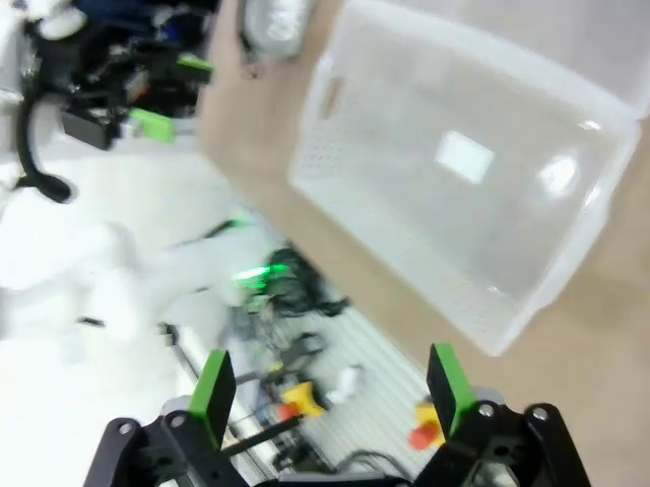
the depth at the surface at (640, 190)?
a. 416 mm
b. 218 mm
b
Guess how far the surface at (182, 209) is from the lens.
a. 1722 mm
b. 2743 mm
a
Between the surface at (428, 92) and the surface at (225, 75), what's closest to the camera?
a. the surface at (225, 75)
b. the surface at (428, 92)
b
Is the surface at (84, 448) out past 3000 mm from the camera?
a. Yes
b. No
b
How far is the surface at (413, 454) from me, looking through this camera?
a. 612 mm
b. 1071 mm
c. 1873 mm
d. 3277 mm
a
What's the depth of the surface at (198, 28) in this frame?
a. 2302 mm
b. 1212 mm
a
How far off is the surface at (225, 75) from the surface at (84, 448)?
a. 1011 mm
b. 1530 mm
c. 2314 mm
c
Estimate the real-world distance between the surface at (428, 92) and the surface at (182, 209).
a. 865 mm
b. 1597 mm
b
